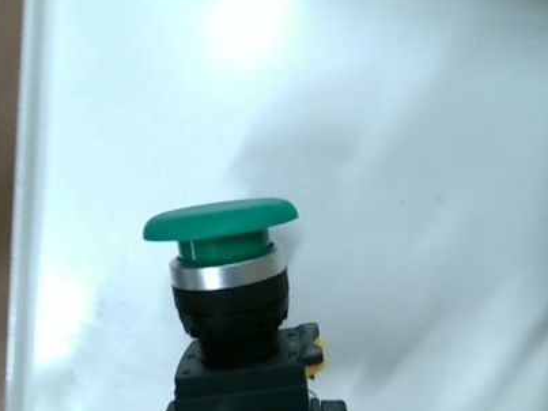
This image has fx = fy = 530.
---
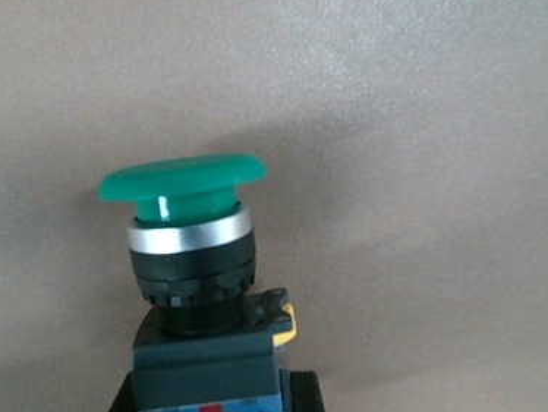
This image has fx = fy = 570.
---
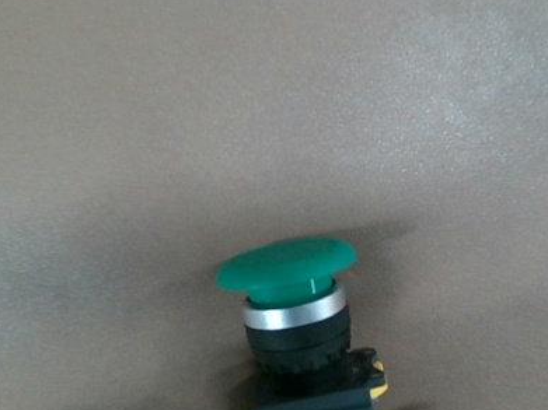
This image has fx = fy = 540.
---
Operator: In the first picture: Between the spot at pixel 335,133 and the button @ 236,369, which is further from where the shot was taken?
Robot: the spot at pixel 335,133
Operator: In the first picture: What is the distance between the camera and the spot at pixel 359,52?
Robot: 197mm
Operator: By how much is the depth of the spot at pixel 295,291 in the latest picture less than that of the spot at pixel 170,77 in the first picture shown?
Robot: 51mm
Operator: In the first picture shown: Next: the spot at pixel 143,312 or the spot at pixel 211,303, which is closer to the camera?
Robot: the spot at pixel 211,303
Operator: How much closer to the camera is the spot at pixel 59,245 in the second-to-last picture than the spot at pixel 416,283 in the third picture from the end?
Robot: 40mm
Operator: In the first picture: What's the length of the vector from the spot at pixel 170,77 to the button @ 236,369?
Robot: 119mm
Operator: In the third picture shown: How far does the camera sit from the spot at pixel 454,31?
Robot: 158mm
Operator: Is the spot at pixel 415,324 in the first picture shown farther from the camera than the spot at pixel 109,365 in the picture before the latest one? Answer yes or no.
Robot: yes
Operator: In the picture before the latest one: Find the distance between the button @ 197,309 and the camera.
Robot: 131mm
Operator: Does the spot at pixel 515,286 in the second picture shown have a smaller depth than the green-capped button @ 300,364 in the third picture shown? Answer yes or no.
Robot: no
